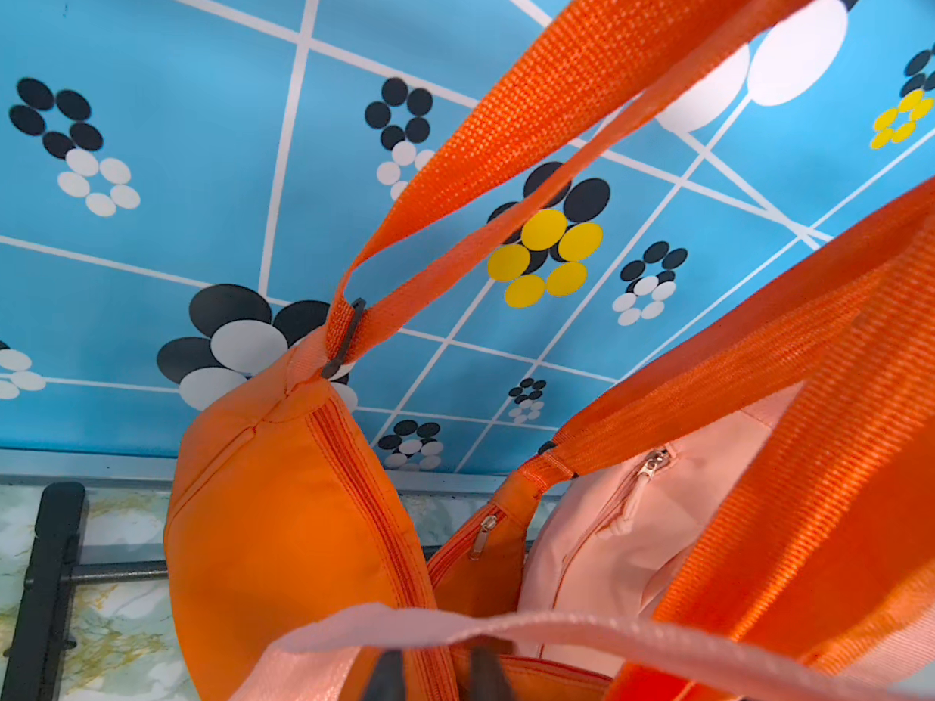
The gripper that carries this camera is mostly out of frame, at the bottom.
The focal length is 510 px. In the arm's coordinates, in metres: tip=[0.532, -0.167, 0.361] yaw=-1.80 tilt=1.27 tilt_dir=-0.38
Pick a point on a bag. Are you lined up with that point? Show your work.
Bag: at (884, 392)
Spot straight below the gripper: (427, 676)
Offset right in the image ≈ 0.065 m
Offset up in the image ≈ 0.037 m
Image right, in the arm's axes = (cos(yaw), sin(yaw)) = (cos(-1.80), sin(-1.80)) = (-0.227, -0.974)
Image up, in the arm's axes = (-sin(yaw), cos(yaw)) = (0.974, -0.227)
Move = offset right · image right + offset up · image up = 0.065 · (-0.227, -0.974) + 0.037 · (0.974, -0.227) = (0.021, -0.072) m
Goal = tip + move = (0.532, -0.167) + (0.021, -0.072) = (0.553, -0.239) m
Distance to move = √(0.021² + (-0.072)²) = 0.075 m
Lined up (within 0.02 m)? 0.075 ≥ 0.02, so no
